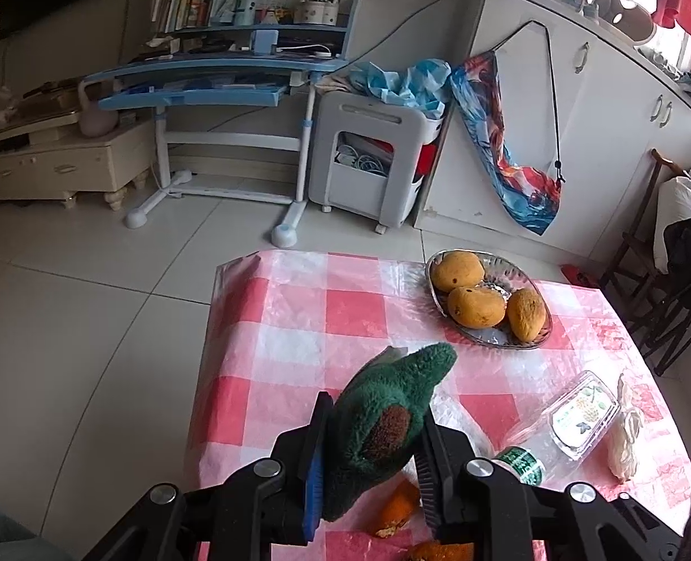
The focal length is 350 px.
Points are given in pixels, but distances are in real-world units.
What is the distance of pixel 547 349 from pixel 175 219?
1253 mm

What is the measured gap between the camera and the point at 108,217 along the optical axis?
45.60 inches

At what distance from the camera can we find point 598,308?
40.4cm

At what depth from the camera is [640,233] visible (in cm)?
110.2

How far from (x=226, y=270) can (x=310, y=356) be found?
0.503ft

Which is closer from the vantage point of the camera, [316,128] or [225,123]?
[316,128]

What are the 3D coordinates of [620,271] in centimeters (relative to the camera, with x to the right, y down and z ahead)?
(122.6, -7.6, 120.4)

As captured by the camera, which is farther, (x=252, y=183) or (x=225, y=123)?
(x=252, y=183)

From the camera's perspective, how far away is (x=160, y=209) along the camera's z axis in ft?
4.03

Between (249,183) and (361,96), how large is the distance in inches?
25.78

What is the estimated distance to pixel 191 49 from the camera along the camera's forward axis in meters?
1.03

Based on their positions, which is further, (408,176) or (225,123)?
(225,123)

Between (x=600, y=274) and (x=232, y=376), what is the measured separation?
1.66 meters

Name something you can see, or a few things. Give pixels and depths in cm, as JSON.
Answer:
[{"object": "fuzzy green stuffed toy", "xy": [387, 427], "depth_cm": 8.8}]

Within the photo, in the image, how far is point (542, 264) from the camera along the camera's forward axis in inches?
51.80

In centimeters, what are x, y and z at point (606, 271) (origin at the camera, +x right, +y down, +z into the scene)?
(117.0, -7.3, 124.9)

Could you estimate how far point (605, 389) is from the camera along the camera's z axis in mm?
225

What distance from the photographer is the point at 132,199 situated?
1264 millimetres
